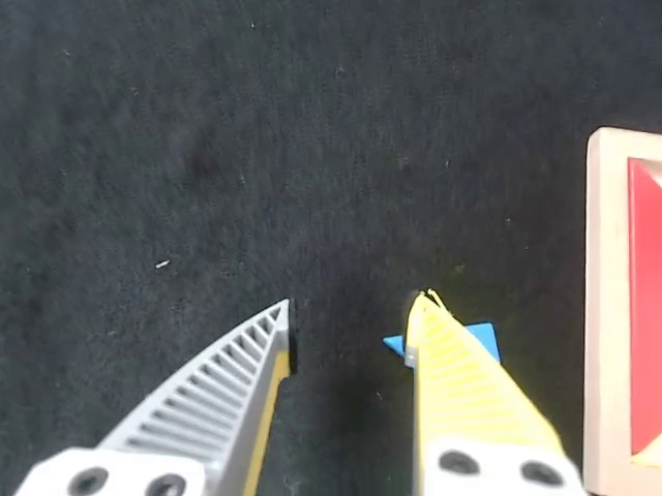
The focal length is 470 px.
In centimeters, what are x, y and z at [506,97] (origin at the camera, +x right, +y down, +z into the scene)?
(6.9, -5.3, 17.4)

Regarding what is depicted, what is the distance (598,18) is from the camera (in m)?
0.182

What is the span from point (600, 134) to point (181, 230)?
0.149m

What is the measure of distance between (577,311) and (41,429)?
174 millimetres

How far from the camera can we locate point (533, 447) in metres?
0.078

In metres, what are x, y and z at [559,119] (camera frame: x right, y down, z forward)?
(0.087, -0.045, 0.172)

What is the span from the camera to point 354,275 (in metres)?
0.158

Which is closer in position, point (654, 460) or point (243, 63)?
point (654, 460)

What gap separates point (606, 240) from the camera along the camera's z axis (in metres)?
0.154

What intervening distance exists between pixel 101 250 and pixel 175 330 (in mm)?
37

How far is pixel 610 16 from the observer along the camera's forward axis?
0.599 ft

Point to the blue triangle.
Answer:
(475, 338)

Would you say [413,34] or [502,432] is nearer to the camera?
[502,432]

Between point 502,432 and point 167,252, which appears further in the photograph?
point 167,252

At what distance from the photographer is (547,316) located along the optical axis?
0.510ft

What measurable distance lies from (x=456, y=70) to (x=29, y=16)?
0.165 meters

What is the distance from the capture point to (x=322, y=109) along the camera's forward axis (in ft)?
0.566

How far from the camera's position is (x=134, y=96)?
17.3 centimetres
